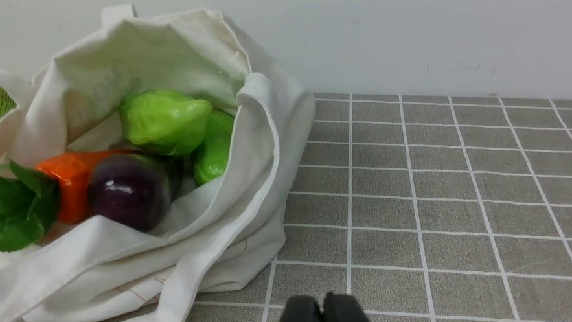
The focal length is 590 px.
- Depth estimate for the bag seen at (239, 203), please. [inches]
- The camera is separated from the bag seen at (239, 203) by 13.2 inches.
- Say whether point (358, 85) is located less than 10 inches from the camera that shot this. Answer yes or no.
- No
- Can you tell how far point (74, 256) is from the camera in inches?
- The camera sees point (74, 256) at a depth of 11.0 inches.
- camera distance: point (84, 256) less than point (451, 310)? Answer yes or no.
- Yes
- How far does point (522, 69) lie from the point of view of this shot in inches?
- Point (522, 69) appears at a camera distance of 22.7 inches.
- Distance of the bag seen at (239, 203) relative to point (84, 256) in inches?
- The bag seen at (239, 203) lies at a distance from point (84, 256) of about 3.6 inches.
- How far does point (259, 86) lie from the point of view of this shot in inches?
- The distance from the camera to point (259, 86) is 13.1 inches.
